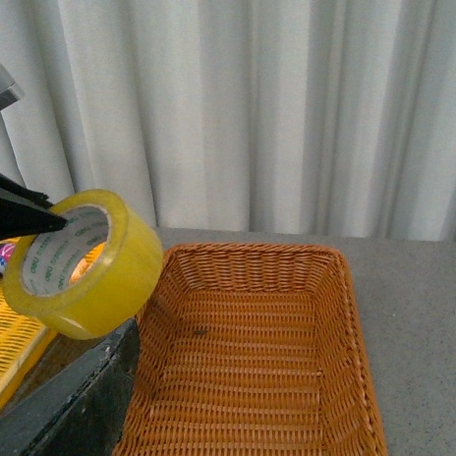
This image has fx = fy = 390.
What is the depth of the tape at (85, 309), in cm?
26.2
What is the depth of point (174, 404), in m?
0.38
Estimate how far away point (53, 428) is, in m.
0.06
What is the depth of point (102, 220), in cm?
31.6
